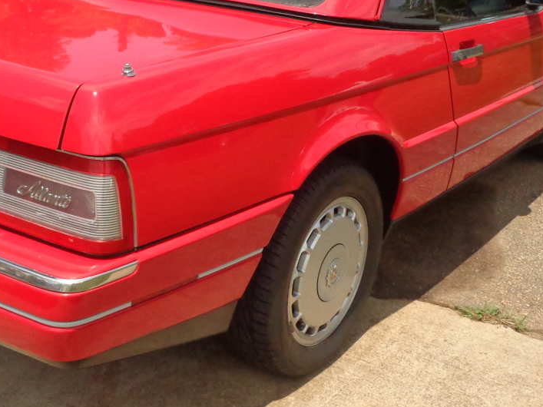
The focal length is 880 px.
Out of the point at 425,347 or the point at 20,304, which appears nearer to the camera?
the point at 20,304

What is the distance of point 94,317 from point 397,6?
5.53ft

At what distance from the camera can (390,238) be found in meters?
4.26

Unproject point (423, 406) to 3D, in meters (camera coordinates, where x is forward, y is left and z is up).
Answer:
(2.95, -0.50, -0.66)

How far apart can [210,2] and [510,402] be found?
5.53ft

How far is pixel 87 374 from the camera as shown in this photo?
3.03 m

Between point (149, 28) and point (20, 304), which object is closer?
point (20, 304)

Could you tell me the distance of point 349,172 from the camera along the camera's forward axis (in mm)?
2924

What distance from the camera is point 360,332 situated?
341 centimetres

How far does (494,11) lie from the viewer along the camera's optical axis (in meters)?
3.87

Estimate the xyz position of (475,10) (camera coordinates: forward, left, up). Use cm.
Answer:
(371, -85, 81)

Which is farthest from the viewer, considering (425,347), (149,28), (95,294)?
(425,347)

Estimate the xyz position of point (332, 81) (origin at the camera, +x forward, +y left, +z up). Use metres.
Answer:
(2.75, -0.19, 0.38)

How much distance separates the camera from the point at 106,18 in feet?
9.16

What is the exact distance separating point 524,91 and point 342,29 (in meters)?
1.56

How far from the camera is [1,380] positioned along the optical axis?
295 cm

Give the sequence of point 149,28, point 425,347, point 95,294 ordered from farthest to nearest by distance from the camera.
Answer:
1. point 425,347
2. point 149,28
3. point 95,294

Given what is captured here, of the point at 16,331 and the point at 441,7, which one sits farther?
the point at 441,7

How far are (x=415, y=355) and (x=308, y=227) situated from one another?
786 millimetres

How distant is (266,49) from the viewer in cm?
256

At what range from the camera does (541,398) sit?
9.93 feet

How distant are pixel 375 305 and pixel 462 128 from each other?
31.3 inches

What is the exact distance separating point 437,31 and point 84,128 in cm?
174
